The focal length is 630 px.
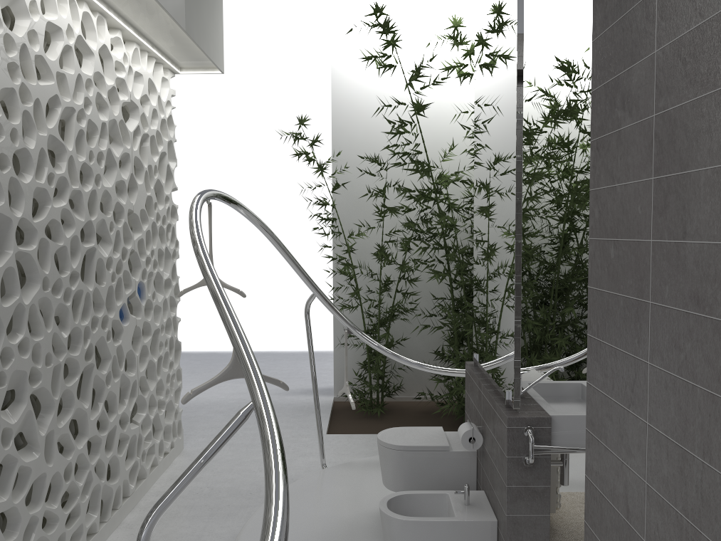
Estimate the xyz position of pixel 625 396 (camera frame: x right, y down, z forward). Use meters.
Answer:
(0.63, 0.30, 1.50)

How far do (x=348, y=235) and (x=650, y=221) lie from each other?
5.56 metres

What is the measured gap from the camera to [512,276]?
2.85 metres

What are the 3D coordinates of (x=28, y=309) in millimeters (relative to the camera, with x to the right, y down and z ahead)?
(-1528, 179, 2911)

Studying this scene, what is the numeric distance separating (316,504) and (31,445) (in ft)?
5.51

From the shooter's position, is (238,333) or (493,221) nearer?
(238,333)

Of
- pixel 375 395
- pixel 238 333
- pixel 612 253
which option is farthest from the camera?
pixel 375 395

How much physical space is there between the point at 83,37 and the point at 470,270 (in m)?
3.87

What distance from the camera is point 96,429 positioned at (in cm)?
363

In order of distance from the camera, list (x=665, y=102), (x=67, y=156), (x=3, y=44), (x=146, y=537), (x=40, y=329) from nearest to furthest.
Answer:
(x=665, y=102), (x=146, y=537), (x=3, y=44), (x=40, y=329), (x=67, y=156)

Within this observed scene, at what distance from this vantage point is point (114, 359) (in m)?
3.93

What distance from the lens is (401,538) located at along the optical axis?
9.94ft

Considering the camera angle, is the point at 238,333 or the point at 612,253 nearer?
the point at 612,253

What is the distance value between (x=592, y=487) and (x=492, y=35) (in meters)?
2.39

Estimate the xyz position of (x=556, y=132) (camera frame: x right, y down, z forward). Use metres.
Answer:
(2.10, -1.49, 6.77)

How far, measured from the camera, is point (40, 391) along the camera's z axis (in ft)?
10.0

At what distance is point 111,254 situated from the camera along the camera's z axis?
3847mm

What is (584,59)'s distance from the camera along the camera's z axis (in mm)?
6721

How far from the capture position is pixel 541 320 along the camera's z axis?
6.17 m

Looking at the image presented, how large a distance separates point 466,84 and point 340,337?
10.00 feet

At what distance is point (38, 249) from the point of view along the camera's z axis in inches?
122

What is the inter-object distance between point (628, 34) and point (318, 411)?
12.3 ft

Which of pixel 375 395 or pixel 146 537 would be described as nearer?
pixel 146 537
